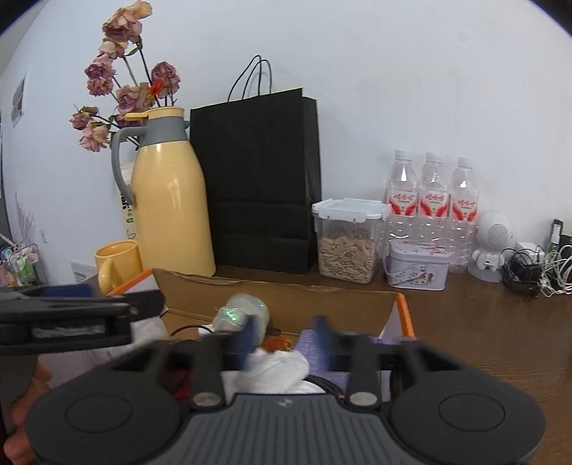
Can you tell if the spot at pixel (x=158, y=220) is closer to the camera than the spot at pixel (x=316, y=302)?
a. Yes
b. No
b
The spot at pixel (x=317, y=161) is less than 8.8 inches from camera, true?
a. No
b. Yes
a
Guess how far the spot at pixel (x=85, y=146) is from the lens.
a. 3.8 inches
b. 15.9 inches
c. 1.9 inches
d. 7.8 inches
b
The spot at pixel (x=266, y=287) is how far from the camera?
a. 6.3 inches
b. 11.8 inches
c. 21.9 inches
b
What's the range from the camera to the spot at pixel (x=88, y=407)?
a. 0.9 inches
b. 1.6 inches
b
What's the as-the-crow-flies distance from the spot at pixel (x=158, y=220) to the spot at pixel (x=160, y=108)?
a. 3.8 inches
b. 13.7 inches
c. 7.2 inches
c
